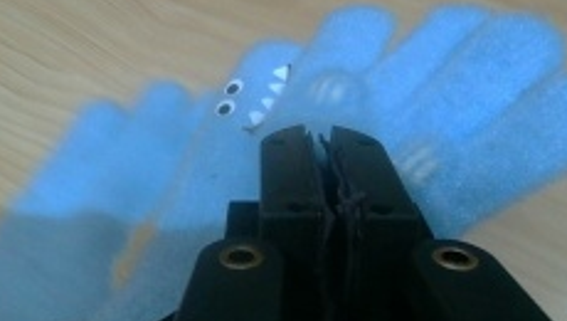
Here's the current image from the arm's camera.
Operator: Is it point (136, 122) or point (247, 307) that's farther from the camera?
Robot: Point (136, 122).
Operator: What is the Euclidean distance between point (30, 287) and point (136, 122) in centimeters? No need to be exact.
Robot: 8 cm.
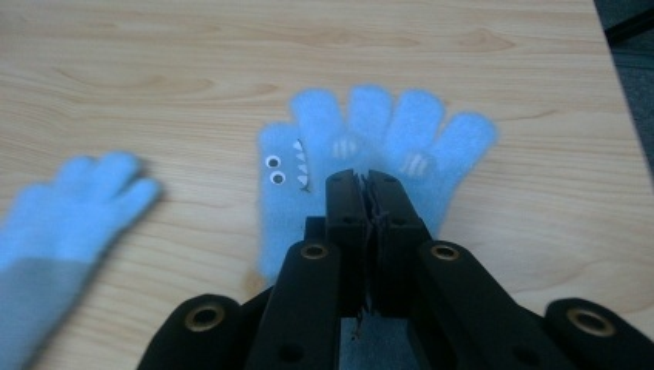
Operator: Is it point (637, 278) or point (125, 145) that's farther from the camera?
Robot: Point (125, 145).
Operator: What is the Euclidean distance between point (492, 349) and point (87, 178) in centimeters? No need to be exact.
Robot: 23 cm.
